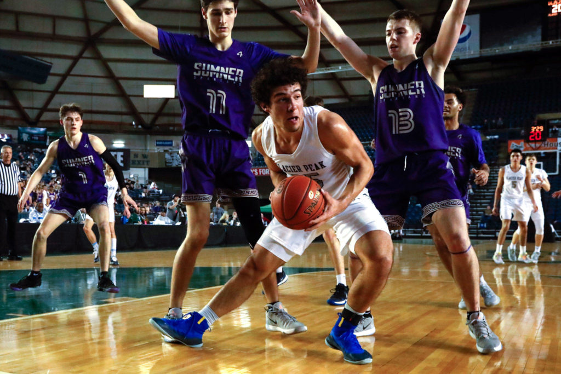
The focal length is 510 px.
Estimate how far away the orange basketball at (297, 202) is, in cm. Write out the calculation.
Opposite edges: (270, 202), (326, 202)
True size ≈ 27.0 cm
Size in the image = 326 - 270 = 56 px
Depth = focal length * true size / size in the image = 510 * 27.0 / 56 = 245.9 cm
